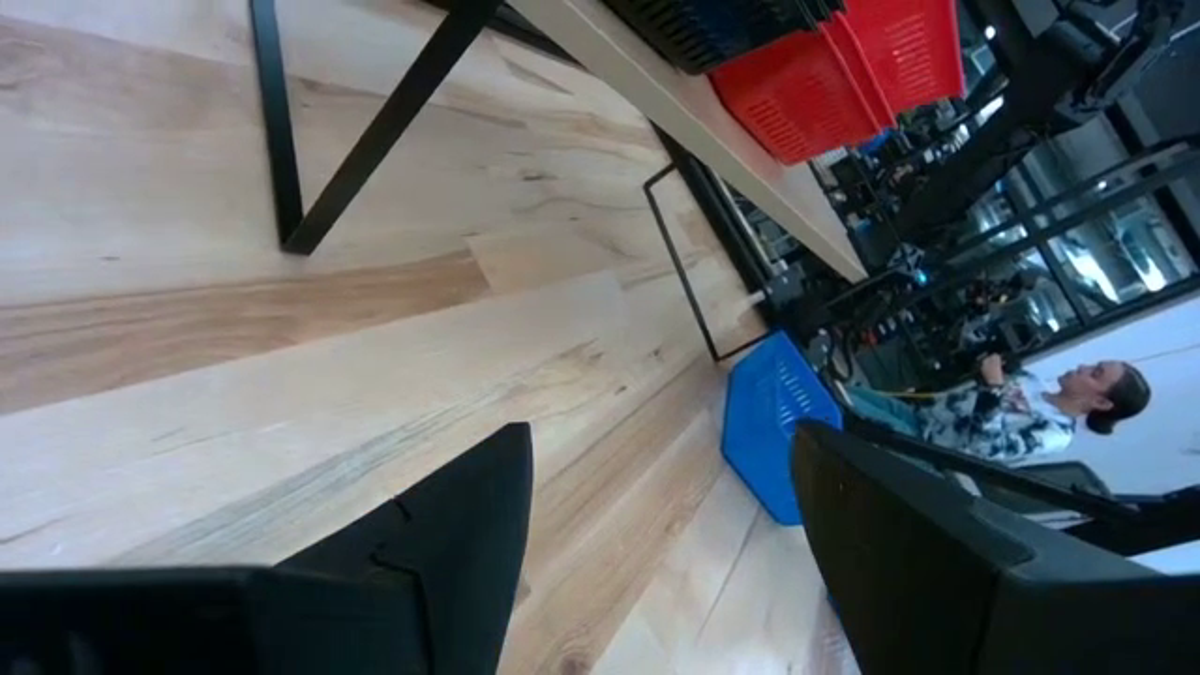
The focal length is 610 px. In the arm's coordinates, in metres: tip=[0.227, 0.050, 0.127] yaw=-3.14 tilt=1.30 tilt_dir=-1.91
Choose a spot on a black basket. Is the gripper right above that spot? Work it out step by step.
Black basket: pixel (702, 30)
Going straight down, the gripper lands at: (254, 633)
Offset right in the picture: about 0.007 m
Offset up in the picture: about 0.188 m
Picture right, in the arm's axes = (cos(yaw), sin(yaw)) = (cos(-3.14), sin(-3.14)) = (-1.000, -0.002)
Picture up, in the arm's axes = (-sin(yaw), cos(yaw)) = (0.002, -1.000)
Move = offset right * picture right + offset up * picture up = 0.007 * (-1.000, -0.002) + 0.188 * (0.002, -1.000) = (-0.007, -0.188) m
Goal = tip + move = (0.227, 0.050) + (-0.007, -0.188) = (0.220, -0.138) m
Distance to move = sqrt((-0.007)^2 + (-0.188)^2) = 0.188 m
Lined up (within 0.02 m)? 0.188 >= 0.02, so no
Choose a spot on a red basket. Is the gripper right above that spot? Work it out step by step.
Red basket: pixel (797, 90)
Going straight down, the gripper lands at: (254, 633)
Offset right in the picture: about 0.078 m
Offset up in the picture: about 0.238 m
Picture right, in the arm's axes = (cos(yaw), sin(yaw)) = (cos(-3.14), sin(-3.14)) = (-1.000, -0.002)
Picture up, in the arm's axes = (-sin(yaw), cos(yaw)) = (0.002, -1.000)
Move = offset right * picture right + offset up * picture up = 0.078 * (-1.000, -0.002) + 0.238 * (0.002, -1.000) = (-0.078, -0.238) m
Goal = tip + move = (0.227, 0.050) + (-0.078, -0.238) = (0.149, -0.188) m
Distance to move = sqrt((-0.078)^2 + (-0.238)^2) = 0.250 m
Lined up (within 0.02 m)? 0.250 >= 0.02, so no
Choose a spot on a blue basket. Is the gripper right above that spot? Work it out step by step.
Blue basket: pixel (777, 394)
Going straight down, the gripper lands at: (254, 633)
Offset right in the picture: about 0.295 m
Offset up in the picture: about 0.252 m
Picture right, in the arm's axes = (cos(yaw), sin(yaw)) = (cos(-3.14), sin(-3.14)) = (-1.000, -0.002)
Picture up, in the arm's axes = (-sin(yaw), cos(yaw)) = (0.002, -1.000)
Move = offset right * picture right + offset up * picture up = 0.295 * (-1.000, -0.002) + 0.252 * (0.002, -1.000) = (-0.294, -0.253) m
Goal = tip + move = (0.227, 0.050) + (-0.294, -0.253) = (-0.067, -0.203) m
Distance to move = sqrt((-0.294)^2 + (-0.253)^2) = 0.388 m
Lined up (within 0.02 m)? 0.388 >= 0.02, so no
